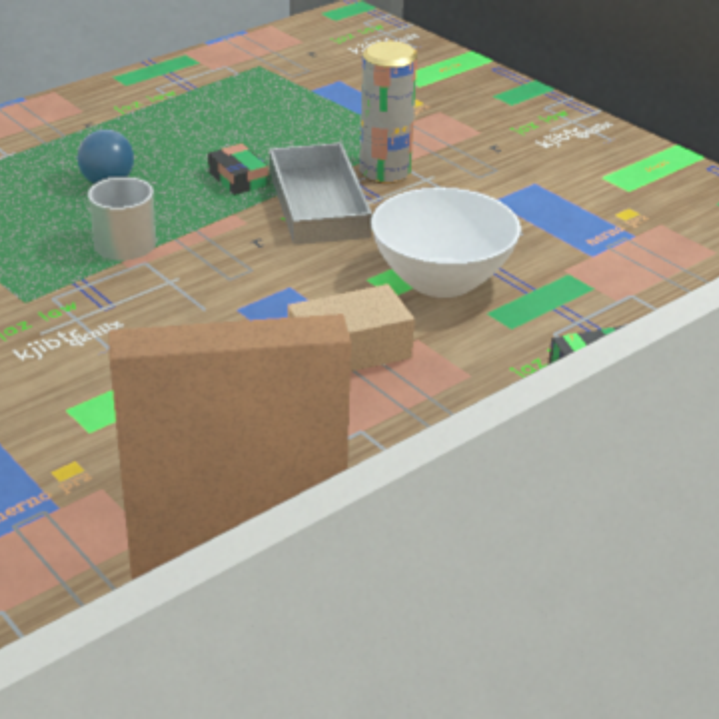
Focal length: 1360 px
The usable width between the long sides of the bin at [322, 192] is 7 cm.
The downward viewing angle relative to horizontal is 36 degrees.
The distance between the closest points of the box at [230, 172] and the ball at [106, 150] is 8 cm.
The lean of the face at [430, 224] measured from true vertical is 33 degrees.
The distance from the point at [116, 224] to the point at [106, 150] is 13 cm.
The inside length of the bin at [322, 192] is 14 cm.
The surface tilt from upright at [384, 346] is 0 degrees.
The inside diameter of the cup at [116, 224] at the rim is 6 cm.
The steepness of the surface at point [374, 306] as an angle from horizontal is 0 degrees.
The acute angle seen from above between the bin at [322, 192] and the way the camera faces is 13 degrees.
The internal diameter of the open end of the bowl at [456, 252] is 13 cm.
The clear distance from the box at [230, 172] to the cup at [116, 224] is 11 cm.
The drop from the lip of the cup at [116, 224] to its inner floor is 5 cm.
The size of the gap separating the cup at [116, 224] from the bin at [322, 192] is 13 cm.
